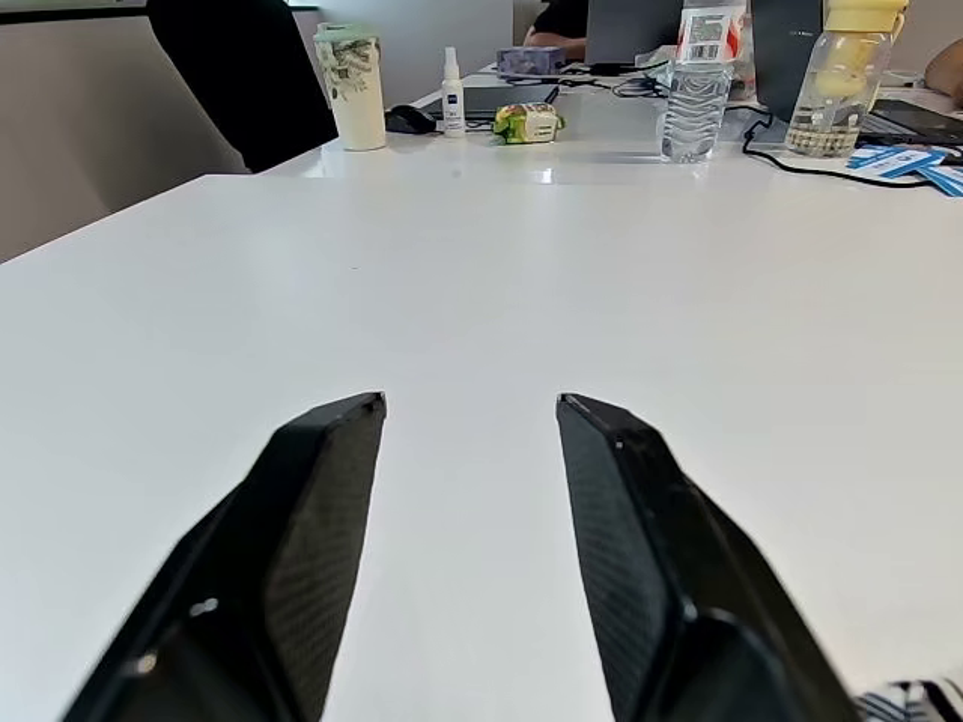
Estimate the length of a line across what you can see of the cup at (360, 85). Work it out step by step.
Actual size ≈ 7.8 cm
Edges: (327, 89), (381, 84)
Size in the image = √((381 - 327)² + (89 - 84)²) = 54 px
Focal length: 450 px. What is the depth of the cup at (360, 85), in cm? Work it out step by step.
Distance from the camera = focal length · actual size / size in the image = 450 · 7.8 / 54 = 65.0 cm
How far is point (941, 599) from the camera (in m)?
0.16
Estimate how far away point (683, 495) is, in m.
0.06
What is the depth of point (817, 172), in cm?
52.8
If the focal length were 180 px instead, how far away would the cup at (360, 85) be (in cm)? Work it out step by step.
Distance from the camera = focal length · actual size / size in the image = 180 · 7.8 / 54 = 26.0 cm
